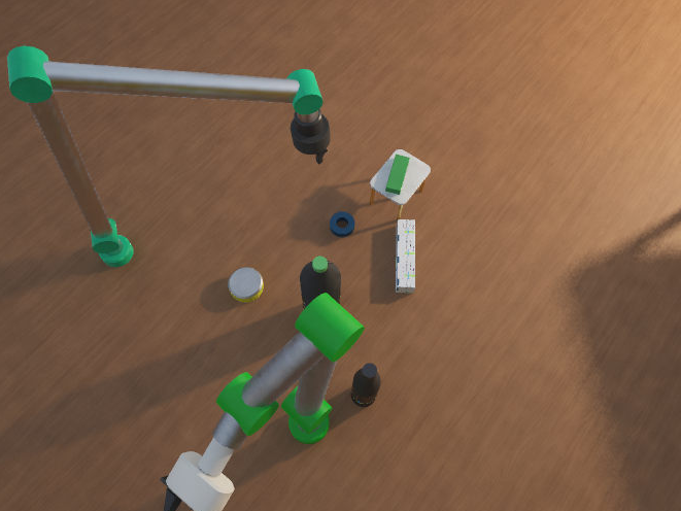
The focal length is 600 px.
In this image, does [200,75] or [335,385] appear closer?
[200,75]

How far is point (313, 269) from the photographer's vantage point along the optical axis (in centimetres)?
121.1

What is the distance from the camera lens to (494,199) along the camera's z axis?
5.352 ft

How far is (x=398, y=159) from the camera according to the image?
1.527 metres

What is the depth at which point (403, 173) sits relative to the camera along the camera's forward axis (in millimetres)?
1509

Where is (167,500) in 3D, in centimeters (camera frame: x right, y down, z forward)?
(-28.6, 40.5, 99.2)

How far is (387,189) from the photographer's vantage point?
1494 mm

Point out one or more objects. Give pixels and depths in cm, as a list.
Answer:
- block [397,174]: 150.7 cm
- box [405,256]: 151.1 cm
- can [245,284]: 147.4 cm

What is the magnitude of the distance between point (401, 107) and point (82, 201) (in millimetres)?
930

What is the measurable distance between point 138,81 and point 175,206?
61.1cm

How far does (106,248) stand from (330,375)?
2.416 ft

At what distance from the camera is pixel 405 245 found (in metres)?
1.523

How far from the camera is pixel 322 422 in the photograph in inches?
52.61

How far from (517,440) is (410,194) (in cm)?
64.4

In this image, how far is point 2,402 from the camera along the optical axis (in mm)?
1380

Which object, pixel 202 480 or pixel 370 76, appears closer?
pixel 202 480

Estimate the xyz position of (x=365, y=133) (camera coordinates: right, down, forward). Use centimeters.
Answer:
(7.2, -35.2, 171.6)

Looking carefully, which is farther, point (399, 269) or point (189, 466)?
point (399, 269)
